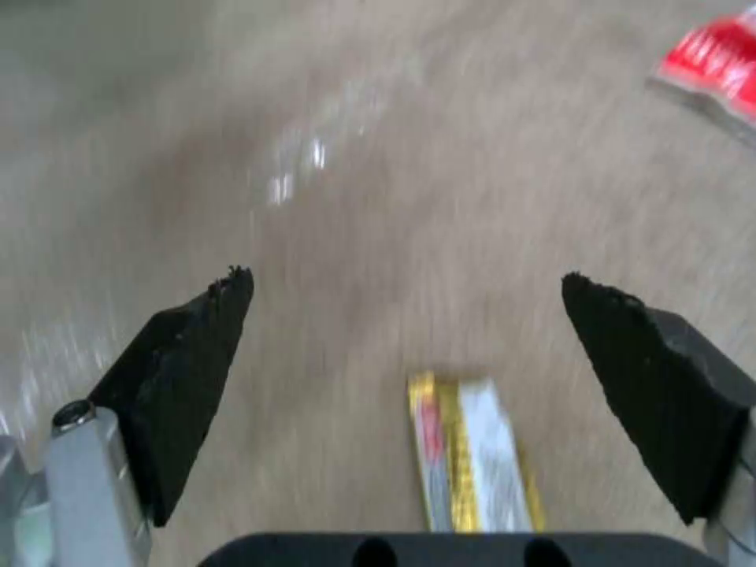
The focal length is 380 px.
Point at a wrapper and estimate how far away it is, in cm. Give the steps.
Position in the image: (472, 457)
Opposite edges: (418, 461), (516, 445)
Apparent size = sqrt((516 - 418)^2 + (461 - 445)^2) = 99 px
Physical size: about 6.1 cm
Depth = focal length * physical size / apparent size = 380 * 6.1 / 99 = 23.4 cm
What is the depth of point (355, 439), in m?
0.249
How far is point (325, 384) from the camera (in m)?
0.265
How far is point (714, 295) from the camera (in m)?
0.319
